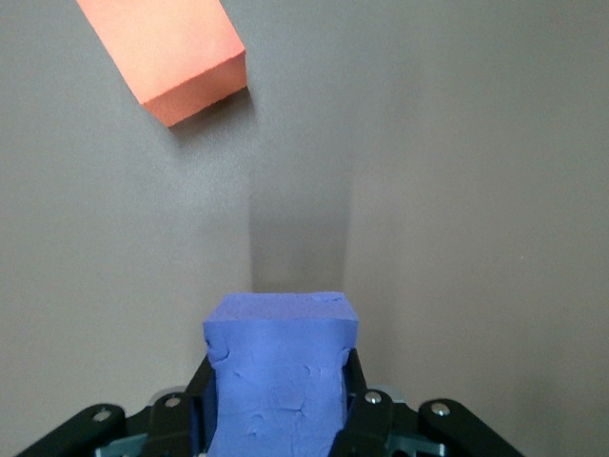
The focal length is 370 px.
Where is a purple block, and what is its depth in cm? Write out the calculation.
Pixel: (278, 347)
Edges: (216, 374), (342, 374)
Size in pixels = 342 - 216 = 126 px
True size ≈ 4.7 cm
Distance = focal length × true size / size in pixels = 370 × 4.7 / 126 = 13.8 cm
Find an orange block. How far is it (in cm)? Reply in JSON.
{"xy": [176, 51], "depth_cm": 17.6}
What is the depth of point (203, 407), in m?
0.12
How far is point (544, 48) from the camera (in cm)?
26.3
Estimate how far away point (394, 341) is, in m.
0.26
